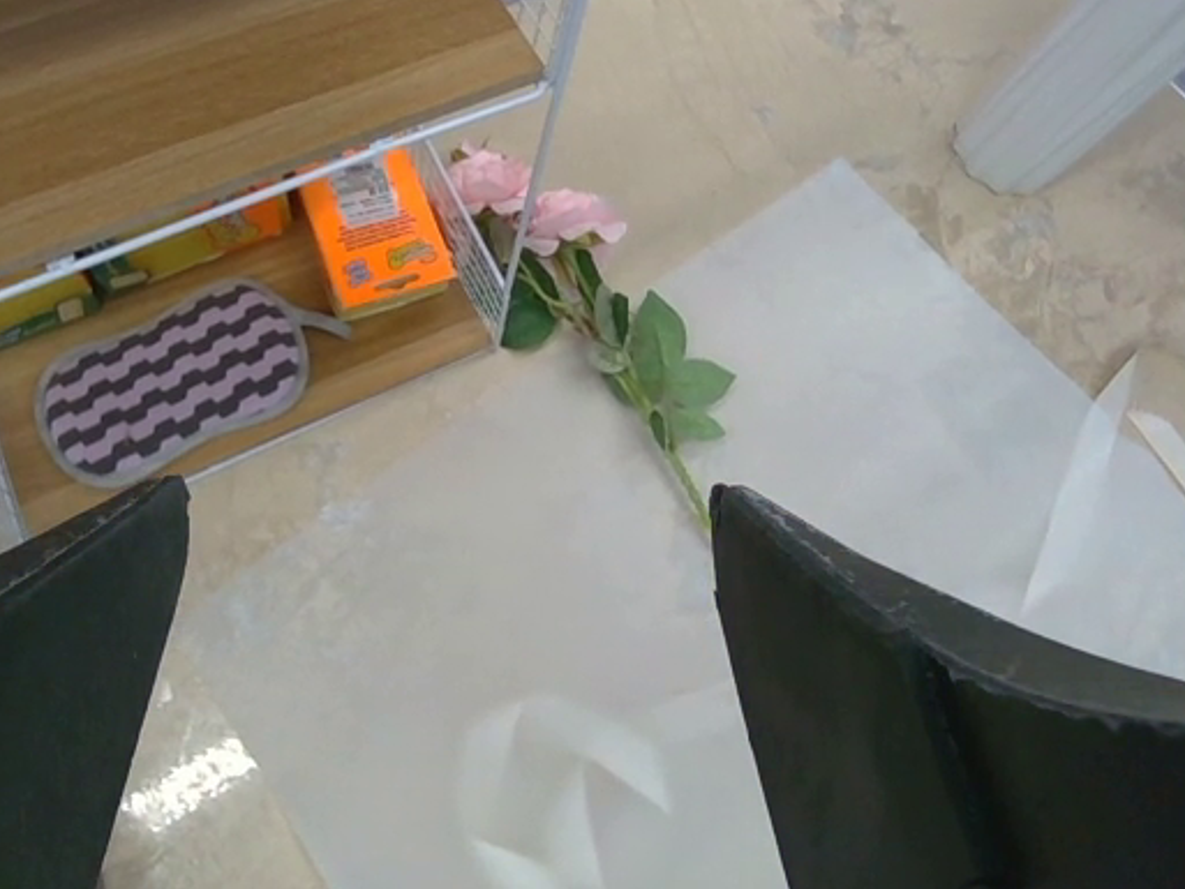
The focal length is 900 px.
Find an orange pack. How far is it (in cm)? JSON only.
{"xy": [384, 257], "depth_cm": 53.2}
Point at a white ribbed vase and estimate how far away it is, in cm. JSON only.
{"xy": [1144, 19], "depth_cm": 52.9}
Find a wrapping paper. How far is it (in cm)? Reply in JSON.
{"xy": [472, 677], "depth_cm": 50.2}
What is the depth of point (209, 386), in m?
0.521
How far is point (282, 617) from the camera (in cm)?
50.4
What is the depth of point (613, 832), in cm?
47.6
